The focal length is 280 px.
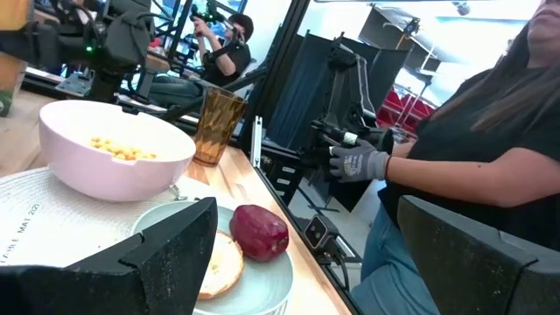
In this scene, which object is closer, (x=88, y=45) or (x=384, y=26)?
(x=88, y=45)

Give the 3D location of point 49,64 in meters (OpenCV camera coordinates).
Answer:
(-0.332, -0.137, 0.398)

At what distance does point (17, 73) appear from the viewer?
424 mm

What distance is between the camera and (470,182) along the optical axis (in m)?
0.582

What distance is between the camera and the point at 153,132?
0.450 metres

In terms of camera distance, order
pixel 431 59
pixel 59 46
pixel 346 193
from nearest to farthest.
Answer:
pixel 59 46 < pixel 346 193 < pixel 431 59

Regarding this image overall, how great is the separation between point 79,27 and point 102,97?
0.228 metres

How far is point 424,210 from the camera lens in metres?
0.090

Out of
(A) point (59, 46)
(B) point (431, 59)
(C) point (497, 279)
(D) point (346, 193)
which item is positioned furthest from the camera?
(B) point (431, 59)

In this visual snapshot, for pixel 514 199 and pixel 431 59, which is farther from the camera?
pixel 431 59

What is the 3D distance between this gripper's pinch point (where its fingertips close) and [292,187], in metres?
0.843

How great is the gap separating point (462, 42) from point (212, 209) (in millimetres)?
4644

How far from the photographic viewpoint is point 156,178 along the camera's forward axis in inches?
13.42

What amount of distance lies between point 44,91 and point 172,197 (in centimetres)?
41.4

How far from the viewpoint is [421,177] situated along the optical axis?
25.20 inches

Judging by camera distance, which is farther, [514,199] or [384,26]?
[384,26]

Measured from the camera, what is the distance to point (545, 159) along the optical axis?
0.532 metres

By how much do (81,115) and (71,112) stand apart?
0.016 meters

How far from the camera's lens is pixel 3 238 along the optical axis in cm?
26.1

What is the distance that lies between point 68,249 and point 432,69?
14.795 ft

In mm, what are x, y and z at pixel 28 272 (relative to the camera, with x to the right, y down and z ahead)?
(-33, 15, 36)

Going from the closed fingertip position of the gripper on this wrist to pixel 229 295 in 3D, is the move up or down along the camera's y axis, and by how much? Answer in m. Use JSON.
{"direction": "down", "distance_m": 0.126}

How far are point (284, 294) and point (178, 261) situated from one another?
0.272m

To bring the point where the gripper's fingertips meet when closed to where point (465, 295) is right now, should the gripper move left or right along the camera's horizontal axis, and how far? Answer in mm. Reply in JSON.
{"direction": "right", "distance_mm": 38}

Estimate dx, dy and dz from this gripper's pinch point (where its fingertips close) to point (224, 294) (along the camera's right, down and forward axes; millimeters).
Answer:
(-72, 123, 191)

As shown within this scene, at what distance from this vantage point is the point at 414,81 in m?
4.047

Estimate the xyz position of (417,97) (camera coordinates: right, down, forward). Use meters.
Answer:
(1.894, -0.885, 3.949)
